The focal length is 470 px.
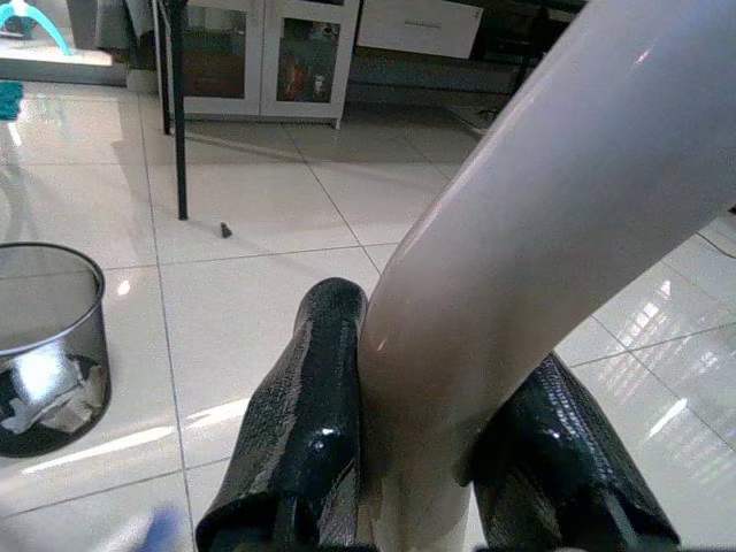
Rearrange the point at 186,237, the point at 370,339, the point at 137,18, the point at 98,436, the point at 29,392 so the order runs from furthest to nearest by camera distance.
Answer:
the point at 137,18 → the point at 186,237 → the point at 98,436 → the point at 29,392 → the point at 370,339

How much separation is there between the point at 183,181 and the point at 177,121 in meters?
0.158

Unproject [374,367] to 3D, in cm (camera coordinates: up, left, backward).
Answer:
(-1.3, -0.1, -6.3)

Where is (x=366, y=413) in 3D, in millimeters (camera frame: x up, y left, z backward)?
(-20, 0, -67)

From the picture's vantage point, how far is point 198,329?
3.151ft

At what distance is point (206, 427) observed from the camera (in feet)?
2.634

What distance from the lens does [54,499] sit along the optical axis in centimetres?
67.9

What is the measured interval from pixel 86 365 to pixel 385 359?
2.505 feet

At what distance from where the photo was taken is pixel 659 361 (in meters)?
1.137

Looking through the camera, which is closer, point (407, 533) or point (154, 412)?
point (407, 533)

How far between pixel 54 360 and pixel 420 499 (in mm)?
704

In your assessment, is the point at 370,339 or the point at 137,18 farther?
the point at 137,18

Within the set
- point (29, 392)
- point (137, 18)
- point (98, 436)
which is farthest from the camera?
point (137, 18)

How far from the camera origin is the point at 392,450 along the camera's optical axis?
0.066 m

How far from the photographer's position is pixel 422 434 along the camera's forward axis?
63mm

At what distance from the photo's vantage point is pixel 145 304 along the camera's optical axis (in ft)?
3.241

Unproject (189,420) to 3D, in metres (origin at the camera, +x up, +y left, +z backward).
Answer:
(-0.255, 0.307, -0.807)

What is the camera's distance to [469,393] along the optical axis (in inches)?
2.33

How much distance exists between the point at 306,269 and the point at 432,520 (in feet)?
3.634

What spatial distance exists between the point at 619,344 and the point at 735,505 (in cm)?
39.3

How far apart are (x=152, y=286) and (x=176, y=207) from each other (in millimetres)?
334

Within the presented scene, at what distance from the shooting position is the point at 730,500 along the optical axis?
2.848ft

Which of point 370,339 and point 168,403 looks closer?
point 370,339
